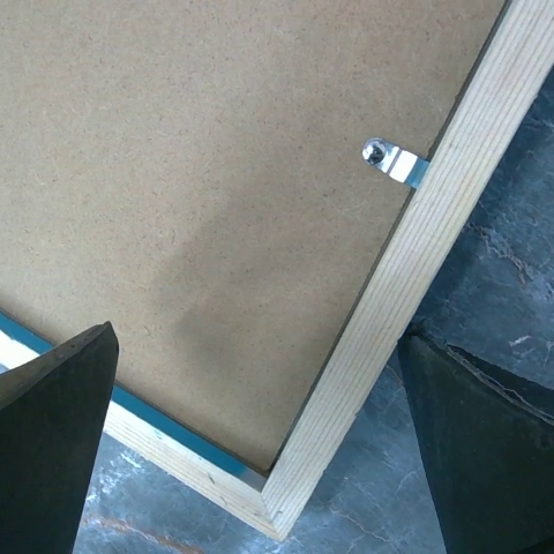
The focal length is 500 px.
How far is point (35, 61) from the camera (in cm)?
17.1
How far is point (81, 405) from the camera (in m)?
0.12
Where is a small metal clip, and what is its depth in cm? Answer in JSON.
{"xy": [402, 164], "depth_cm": 13.7}
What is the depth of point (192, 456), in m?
0.18
